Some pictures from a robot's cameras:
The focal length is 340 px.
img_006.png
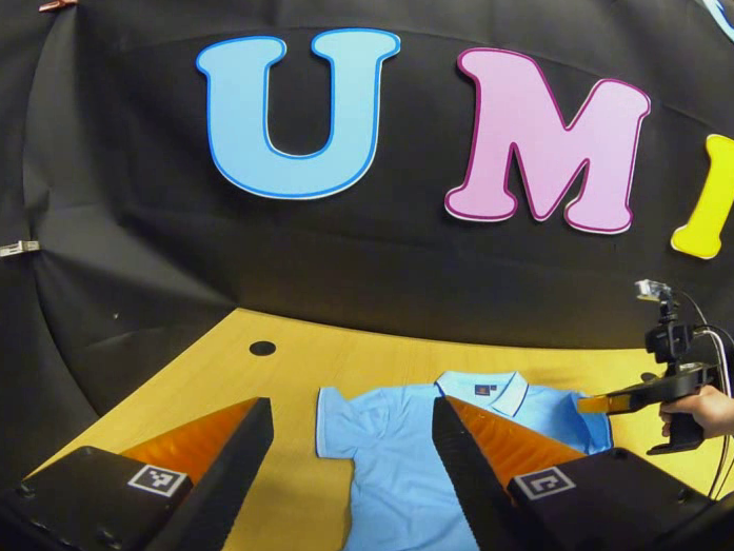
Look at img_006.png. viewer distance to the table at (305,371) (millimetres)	597
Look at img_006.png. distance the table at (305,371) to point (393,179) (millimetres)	413
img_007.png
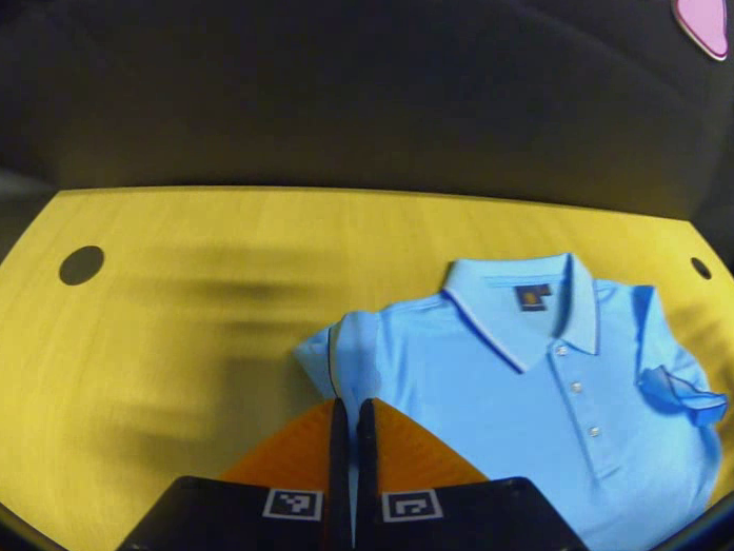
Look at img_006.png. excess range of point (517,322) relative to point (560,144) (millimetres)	225
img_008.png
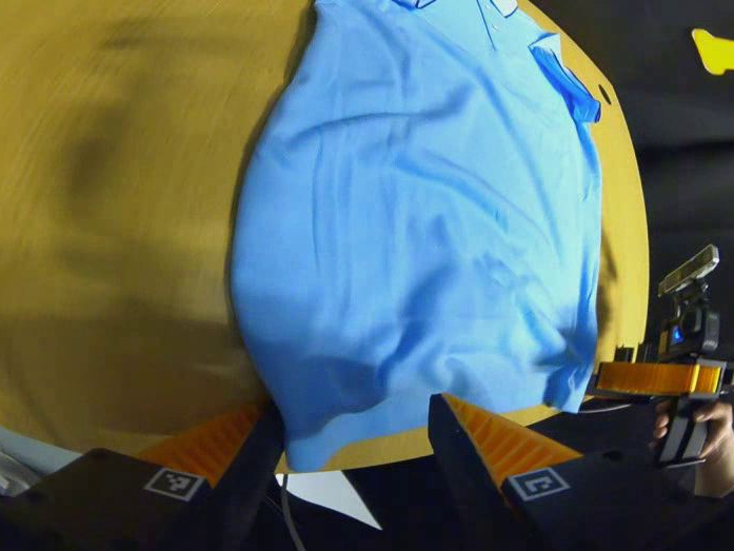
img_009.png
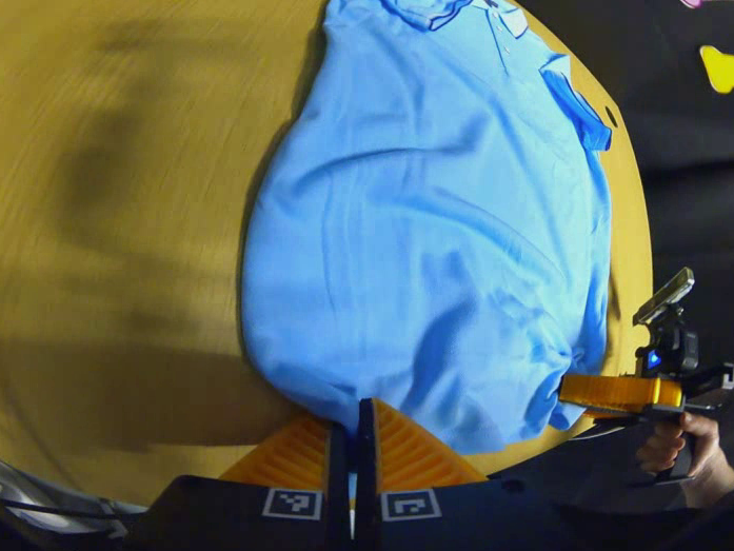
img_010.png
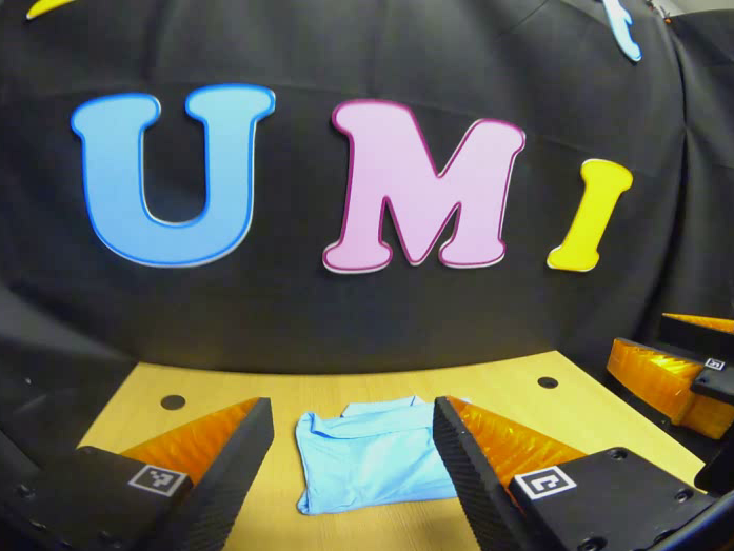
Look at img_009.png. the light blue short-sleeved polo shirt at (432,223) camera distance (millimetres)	180
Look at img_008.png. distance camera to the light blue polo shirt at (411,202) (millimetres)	182
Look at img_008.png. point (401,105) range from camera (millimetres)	182
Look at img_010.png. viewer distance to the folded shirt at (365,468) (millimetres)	478
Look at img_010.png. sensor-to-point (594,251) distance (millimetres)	657
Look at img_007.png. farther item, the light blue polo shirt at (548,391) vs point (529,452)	light blue polo shirt at (548,391)
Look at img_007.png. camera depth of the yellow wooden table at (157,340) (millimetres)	219
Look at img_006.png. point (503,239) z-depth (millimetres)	532
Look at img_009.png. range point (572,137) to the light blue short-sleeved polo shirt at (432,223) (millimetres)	289
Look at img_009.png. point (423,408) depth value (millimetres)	166
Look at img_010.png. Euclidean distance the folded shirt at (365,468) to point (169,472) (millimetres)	513
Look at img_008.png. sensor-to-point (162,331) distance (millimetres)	124
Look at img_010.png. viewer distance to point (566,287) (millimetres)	705
